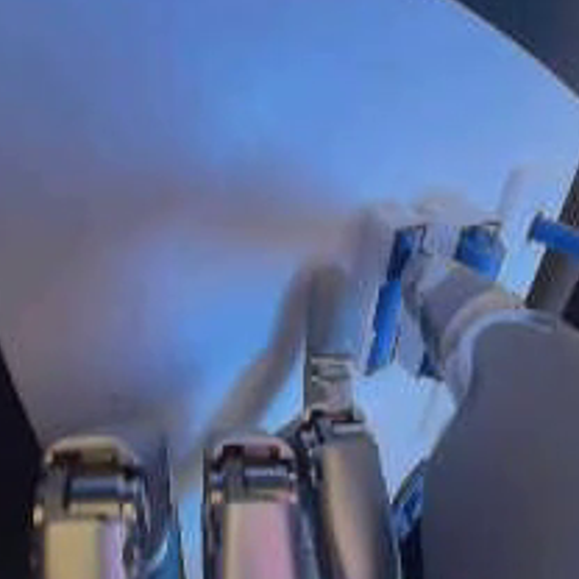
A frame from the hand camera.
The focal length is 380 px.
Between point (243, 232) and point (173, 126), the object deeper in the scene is point (243, 232).
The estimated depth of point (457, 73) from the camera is 13 centimetres.
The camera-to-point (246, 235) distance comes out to 10 centimetres.
